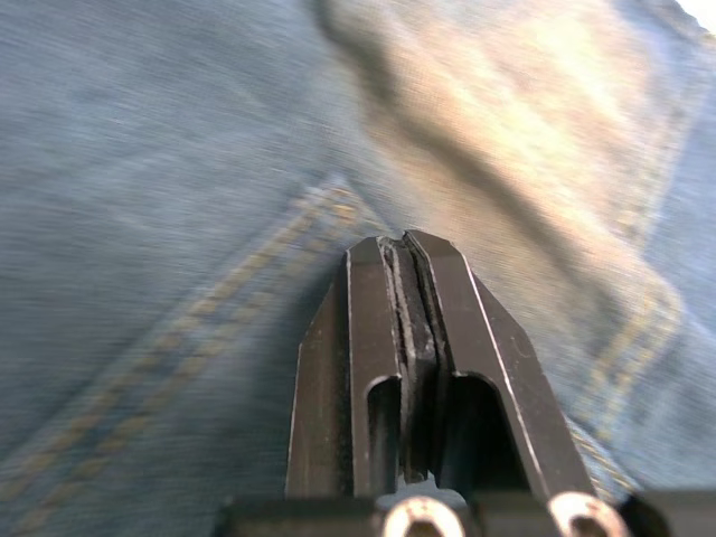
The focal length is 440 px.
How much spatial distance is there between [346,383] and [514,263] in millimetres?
68

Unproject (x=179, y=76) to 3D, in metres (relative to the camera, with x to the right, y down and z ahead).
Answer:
(-0.042, -0.044, 0.103)

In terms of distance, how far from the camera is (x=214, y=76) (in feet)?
0.346

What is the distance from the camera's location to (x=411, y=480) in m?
0.069

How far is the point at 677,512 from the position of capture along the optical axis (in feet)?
0.154

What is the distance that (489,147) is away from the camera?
0.121 meters

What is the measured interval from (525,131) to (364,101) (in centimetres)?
5.4

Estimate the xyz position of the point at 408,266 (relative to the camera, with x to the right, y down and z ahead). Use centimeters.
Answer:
(0.9, 0.1, 7.5)

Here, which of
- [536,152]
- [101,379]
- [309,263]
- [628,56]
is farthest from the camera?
[628,56]

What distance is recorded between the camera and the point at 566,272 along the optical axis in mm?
112

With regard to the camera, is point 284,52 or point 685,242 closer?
point 284,52

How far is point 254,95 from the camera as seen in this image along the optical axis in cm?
10.8

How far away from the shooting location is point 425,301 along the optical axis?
0.069m

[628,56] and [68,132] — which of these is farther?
[628,56]

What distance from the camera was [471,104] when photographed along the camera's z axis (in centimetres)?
12.6

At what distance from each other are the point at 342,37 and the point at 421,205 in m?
0.052

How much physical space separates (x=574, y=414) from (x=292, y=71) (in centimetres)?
10.8

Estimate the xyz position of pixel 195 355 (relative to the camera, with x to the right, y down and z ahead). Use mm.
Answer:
(-31, 18, 83)

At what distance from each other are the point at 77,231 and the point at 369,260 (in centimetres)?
5.8

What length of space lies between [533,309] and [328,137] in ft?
0.216

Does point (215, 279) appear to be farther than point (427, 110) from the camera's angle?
No

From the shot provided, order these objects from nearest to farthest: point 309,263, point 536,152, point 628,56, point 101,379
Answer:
1. point 101,379
2. point 309,263
3. point 536,152
4. point 628,56

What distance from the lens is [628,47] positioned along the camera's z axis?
0.639 ft
